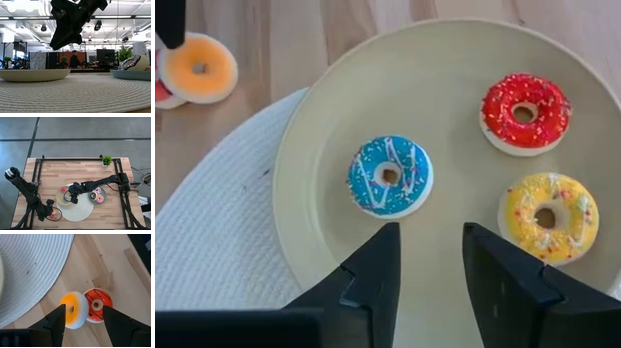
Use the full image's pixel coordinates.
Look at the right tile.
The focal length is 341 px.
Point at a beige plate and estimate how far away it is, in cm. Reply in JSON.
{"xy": [616, 134], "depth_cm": 17.7}
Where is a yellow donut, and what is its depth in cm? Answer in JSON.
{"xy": [548, 218], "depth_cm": 17.9}
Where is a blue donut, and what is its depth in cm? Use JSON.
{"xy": [390, 176], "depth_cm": 19.4}
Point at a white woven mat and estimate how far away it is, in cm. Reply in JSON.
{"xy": [199, 237], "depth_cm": 22.1}
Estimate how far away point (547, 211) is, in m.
0.18
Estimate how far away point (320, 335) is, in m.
0.04
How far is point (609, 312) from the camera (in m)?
0.05
